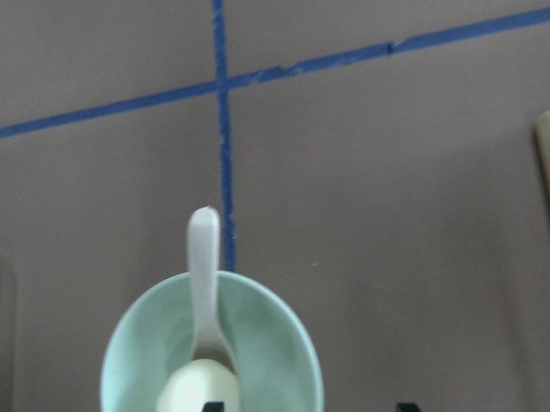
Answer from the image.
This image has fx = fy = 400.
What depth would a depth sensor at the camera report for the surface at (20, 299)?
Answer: 33.8 centimetres.
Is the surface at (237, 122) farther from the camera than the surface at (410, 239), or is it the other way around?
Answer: The surface at (237, 122).
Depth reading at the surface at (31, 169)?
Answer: 35.4 centimetres.
